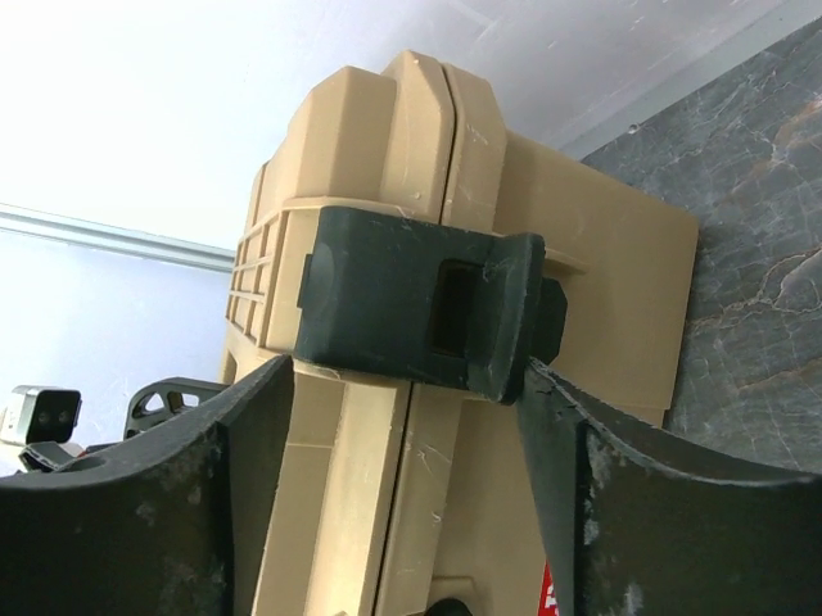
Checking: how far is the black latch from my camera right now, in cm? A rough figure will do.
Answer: 16 centimetres
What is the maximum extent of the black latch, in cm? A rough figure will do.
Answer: 8 centimetres
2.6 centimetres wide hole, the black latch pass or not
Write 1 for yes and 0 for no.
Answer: 0
